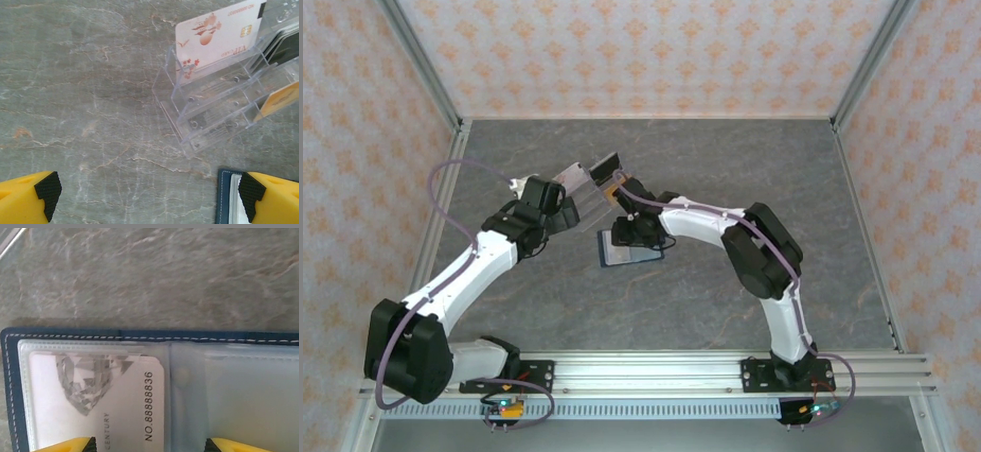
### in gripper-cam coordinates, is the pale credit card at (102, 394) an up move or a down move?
up

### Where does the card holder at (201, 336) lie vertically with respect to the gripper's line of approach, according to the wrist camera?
0.038 metres up

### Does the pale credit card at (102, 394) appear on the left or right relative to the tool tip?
left

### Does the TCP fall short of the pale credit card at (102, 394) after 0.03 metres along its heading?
nope

